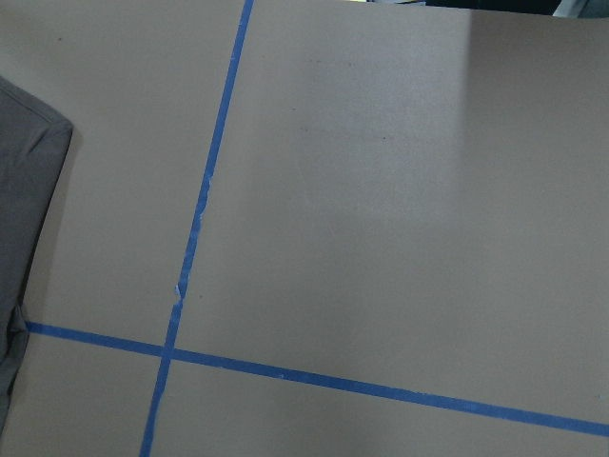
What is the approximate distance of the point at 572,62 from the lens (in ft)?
1.477

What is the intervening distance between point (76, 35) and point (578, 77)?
55.5 cm

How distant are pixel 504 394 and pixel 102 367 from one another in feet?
1.223

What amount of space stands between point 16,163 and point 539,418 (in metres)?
0.580

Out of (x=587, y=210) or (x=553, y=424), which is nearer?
(x=553, y=424)

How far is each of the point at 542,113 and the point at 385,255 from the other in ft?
0.704

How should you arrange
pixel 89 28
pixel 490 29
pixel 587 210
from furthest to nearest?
pixel 89 28 > pixel 490 29 > pixel 587 210

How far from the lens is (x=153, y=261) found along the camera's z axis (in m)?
0.443

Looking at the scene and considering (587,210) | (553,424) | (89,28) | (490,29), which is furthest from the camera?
(89,28)

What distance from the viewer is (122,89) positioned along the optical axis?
49.3cm

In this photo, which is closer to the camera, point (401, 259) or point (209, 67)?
point (401, 259)

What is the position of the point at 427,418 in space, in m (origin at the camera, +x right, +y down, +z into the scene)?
(0.108, 0.169, 0.388)

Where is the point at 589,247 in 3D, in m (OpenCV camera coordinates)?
(0.263, 0.019, 0.408)

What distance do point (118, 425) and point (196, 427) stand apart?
0.075 metres

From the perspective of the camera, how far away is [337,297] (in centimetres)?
41.8

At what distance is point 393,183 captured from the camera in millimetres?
438

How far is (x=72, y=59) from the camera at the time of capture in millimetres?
508

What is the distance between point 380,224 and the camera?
43.0cm

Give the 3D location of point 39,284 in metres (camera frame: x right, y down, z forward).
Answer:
(-0.272, 0.058, 0.449)

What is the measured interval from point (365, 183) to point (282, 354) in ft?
0.607

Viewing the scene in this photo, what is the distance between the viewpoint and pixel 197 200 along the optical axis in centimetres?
45.3

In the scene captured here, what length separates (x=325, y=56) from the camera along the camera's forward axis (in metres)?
0.477

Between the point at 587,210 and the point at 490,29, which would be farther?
the point at 490,29
